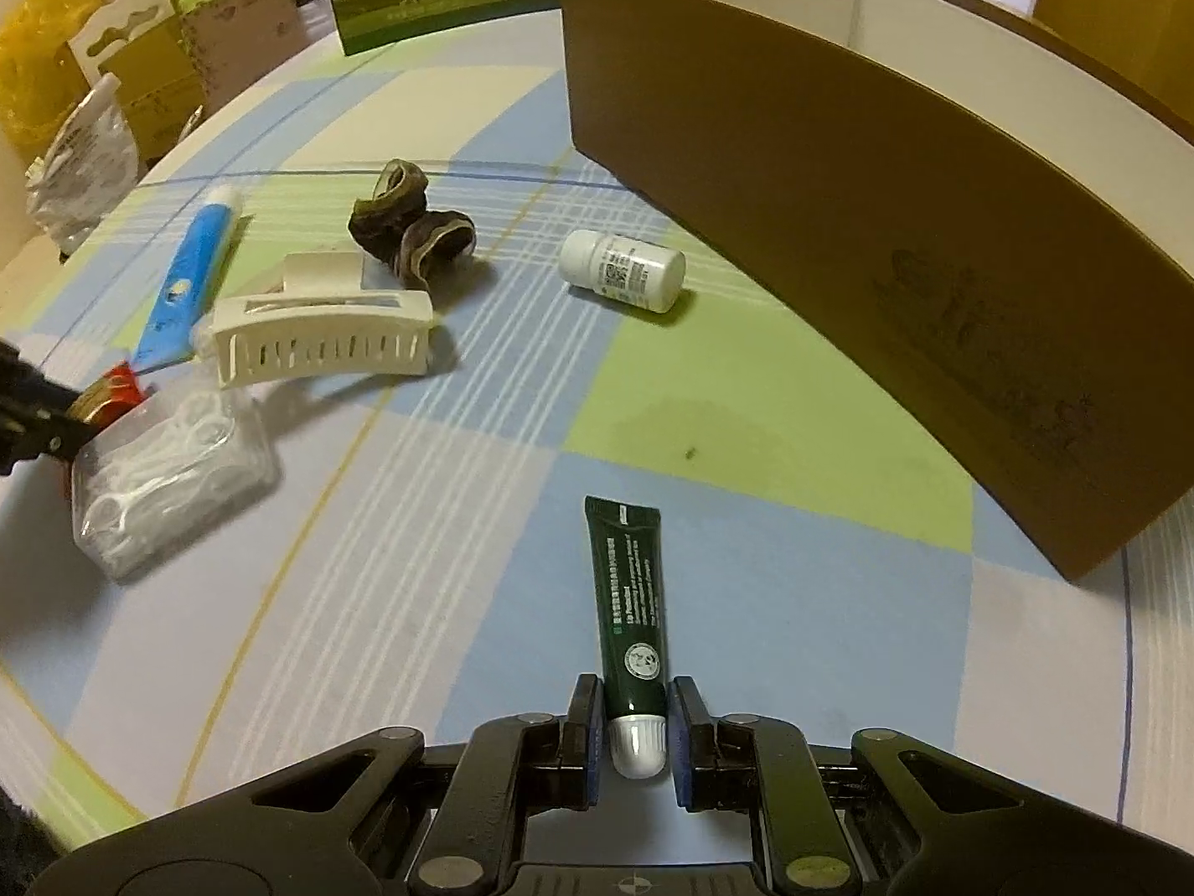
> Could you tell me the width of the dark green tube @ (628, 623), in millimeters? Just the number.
17
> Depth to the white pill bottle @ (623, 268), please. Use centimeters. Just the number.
22.6
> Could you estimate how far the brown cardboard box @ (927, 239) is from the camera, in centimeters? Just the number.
16.3
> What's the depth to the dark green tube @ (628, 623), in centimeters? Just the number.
15.2
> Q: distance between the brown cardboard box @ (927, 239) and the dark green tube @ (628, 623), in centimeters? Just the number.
14.8
